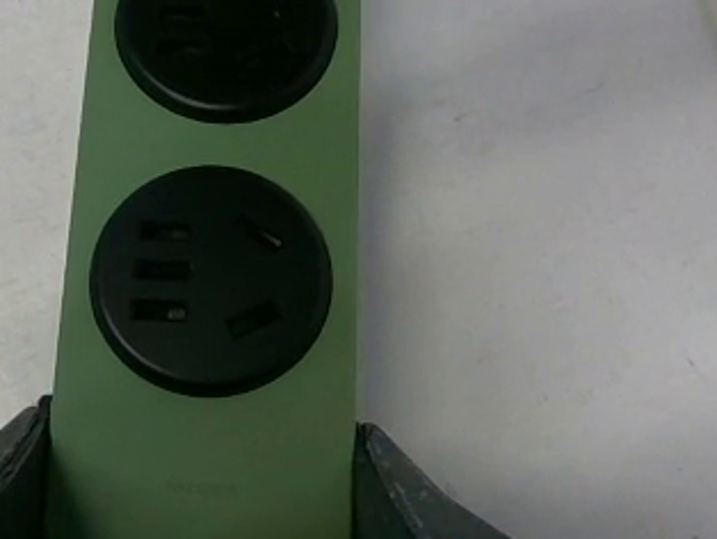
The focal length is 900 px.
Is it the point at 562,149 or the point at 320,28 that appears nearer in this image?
the point at 320,28

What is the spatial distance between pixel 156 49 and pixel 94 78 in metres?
0.011

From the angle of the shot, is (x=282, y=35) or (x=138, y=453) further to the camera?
(x=282, y=35)

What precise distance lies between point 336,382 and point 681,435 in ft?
0.249

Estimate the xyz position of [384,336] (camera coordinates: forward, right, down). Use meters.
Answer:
(0.168, 0.005, 0.013)

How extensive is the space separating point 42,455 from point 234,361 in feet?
0.100

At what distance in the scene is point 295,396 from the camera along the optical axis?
128 mm

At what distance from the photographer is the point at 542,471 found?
16.4 cm

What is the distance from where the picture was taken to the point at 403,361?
0.167 meters

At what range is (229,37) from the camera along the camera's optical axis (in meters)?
0.143

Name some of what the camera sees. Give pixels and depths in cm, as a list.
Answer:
- green power strip (204, 122): 14.1 cm

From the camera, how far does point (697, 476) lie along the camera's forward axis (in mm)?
169

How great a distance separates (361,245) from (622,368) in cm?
5.4

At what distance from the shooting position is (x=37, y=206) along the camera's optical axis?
16.6 cm

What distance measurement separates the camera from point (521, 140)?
0.609ft

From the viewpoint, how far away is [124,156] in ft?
0.449

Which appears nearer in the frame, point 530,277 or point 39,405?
point 39,405

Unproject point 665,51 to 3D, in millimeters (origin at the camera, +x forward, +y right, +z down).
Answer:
(197, 63, -45)
